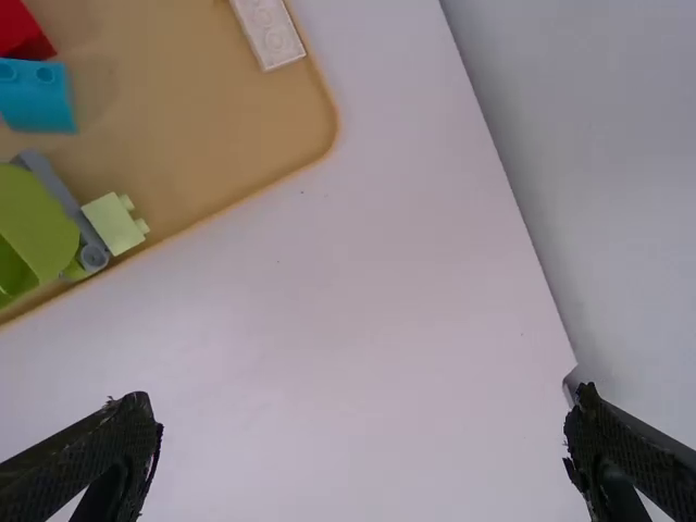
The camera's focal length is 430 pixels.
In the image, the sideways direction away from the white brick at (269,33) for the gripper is right.
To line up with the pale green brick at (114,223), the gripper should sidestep left.
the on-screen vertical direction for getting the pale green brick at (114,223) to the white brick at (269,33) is up
